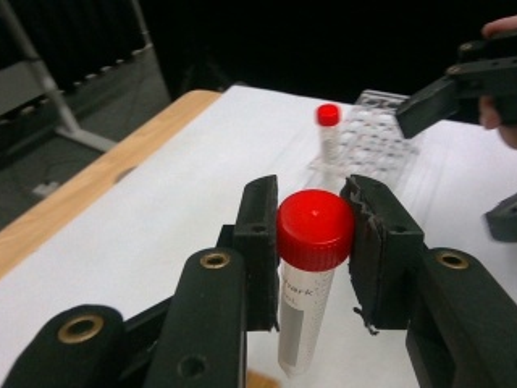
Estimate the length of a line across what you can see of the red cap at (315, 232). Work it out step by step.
Physical size ≈ 2.1 cm
Edges: (315, 189), (315, 270)
Size in the image = 270 - 189 = 81 px
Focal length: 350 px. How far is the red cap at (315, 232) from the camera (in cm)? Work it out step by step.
Distance from the camera = focal length × physical size / size in the image = 350 × 2.1 / 81 = 9.1 cm
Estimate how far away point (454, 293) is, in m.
0.060
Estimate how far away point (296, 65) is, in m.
1.220
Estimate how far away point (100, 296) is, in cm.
32.9
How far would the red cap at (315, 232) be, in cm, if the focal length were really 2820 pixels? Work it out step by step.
Distance from the camera = focal length × physical size / size in the image = 2820 × 2.1 / 81 = 73.1 cm
